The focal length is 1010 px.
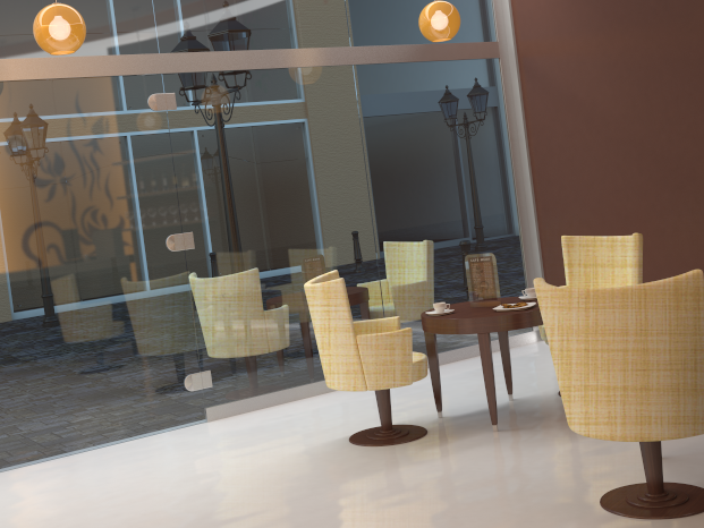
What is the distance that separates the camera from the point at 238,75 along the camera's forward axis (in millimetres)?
7342

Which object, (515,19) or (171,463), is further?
(515,19)

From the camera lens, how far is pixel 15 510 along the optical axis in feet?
17.9

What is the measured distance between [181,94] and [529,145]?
3.24 meters

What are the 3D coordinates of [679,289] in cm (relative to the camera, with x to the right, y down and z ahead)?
(128, 10, 402)

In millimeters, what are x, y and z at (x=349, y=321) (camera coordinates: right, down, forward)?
(-15, 326, 5772)

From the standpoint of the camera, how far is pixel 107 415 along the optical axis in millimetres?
6769

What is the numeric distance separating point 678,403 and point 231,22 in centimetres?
454

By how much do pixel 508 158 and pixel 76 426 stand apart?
4.33 metres

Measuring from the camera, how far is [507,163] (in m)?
8.78

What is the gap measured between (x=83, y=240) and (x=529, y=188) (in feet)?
13.2

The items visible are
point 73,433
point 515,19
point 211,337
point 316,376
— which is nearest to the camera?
point 73,433

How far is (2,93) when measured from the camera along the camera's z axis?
21.0ft

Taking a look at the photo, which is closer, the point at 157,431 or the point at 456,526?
the point at 456,526

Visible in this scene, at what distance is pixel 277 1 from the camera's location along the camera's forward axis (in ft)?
24.7

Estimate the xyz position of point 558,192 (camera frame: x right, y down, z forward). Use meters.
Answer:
(1.74, -0.61, 8.59)

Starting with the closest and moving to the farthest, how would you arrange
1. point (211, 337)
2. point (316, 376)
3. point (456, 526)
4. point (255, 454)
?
point (456, 526)
point (255, 454)
point (211, 337)
point (316, 376)

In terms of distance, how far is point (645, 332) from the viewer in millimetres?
4053

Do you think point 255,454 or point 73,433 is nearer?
point 255,454

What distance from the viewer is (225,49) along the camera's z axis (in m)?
7.28

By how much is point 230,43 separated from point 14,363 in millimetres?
2753

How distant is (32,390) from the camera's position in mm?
6488

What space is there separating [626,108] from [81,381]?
180 inches
